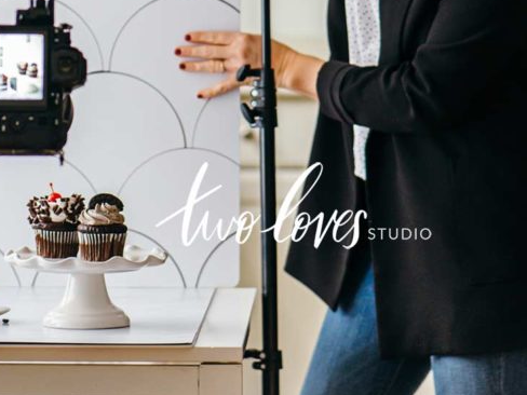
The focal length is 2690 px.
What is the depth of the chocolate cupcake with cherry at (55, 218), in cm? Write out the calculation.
Edge pixels: (50, 186), (50, 259)
Physical size ≈ 7.6 cm
Size in pixels = 259 − 186 = 73 px
Distance = focal length × physical size / size in pixels = 2690 × 7.6 / 73 = 280.1 cm
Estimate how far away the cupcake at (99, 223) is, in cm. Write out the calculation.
Edge pixels: (103, 192), (103, 261)
Physical size ≈ 7.2 cm
Size in pixels = 261 − 192 = 69 px
Distance = focal length × physical size / size in pixels = 2690 × 7.2 / 69 = 280.7 cm
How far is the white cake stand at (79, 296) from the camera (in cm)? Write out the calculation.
Edge pixels: (6, 260), (166, 258)
Physical size ≈ 16.7 cm
Size in pixels = √((166 − 6)² + (260 − 258)²) = 160 px
Distance = focal length × physical size / size in pixels = 2690 × 16.7 / 160 = 280.8 cm
